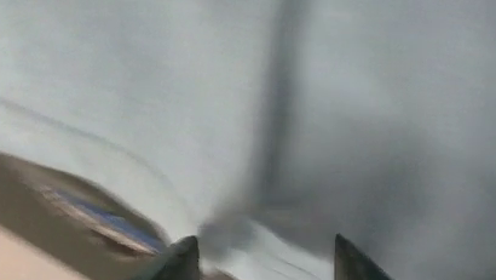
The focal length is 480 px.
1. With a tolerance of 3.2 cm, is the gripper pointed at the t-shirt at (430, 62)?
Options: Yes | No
No
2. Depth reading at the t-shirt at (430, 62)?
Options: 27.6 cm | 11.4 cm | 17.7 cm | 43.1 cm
11.4 cm
